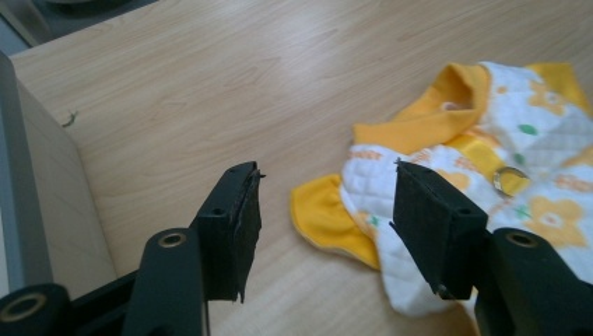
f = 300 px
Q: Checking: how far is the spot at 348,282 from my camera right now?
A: roughly 17.5 centimetres
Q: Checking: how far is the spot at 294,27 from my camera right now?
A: roughly 31.4 centimetres
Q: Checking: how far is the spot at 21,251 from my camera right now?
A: roughly 10.3 centimetres
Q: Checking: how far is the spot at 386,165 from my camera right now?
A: roughly 18.7 centimetres
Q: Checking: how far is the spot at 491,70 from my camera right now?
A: roughly 21.5 centimetres
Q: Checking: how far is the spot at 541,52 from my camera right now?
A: roughly 27.2 centimetres
